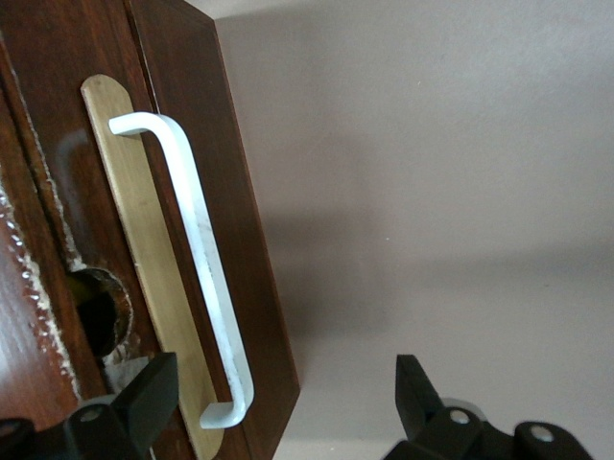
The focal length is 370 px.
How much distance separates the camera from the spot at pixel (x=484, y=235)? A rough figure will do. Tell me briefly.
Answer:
291 mm.
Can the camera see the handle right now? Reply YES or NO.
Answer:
YES
